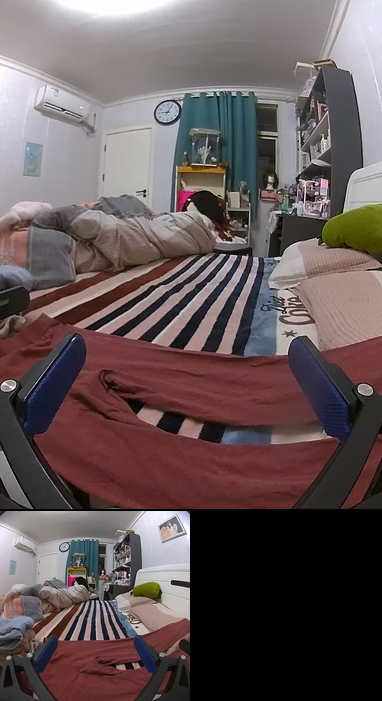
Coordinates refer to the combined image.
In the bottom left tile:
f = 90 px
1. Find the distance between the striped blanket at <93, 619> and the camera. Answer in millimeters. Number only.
740
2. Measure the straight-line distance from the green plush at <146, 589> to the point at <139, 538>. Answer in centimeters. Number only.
142.3
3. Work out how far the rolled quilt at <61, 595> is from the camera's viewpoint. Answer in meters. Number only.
0.900
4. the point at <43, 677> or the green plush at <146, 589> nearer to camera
point at <43, 677>
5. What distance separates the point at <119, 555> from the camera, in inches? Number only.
86.6
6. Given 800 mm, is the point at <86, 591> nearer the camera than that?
no
